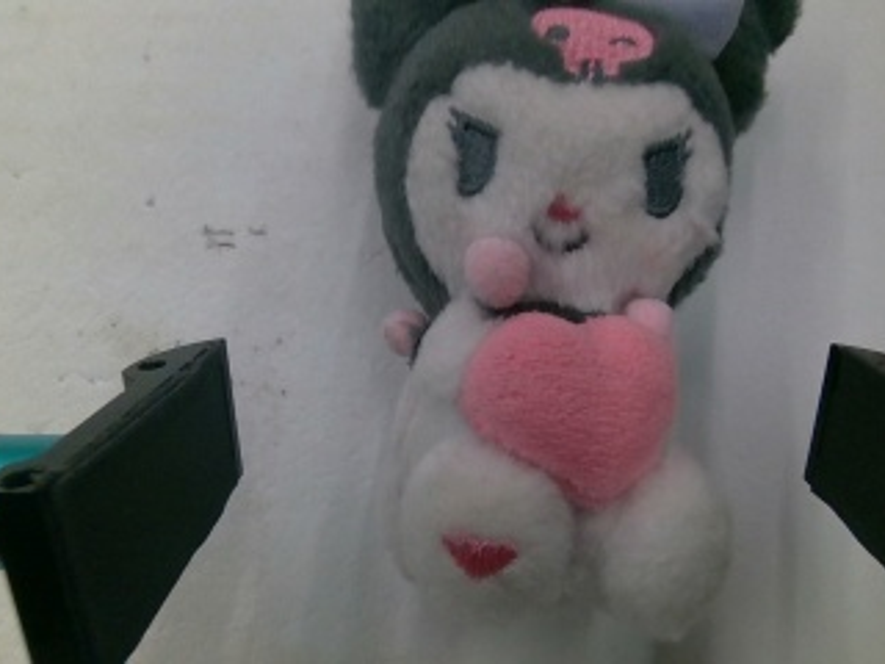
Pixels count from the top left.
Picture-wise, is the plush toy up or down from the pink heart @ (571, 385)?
Up

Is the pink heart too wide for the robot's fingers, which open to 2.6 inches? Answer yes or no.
No

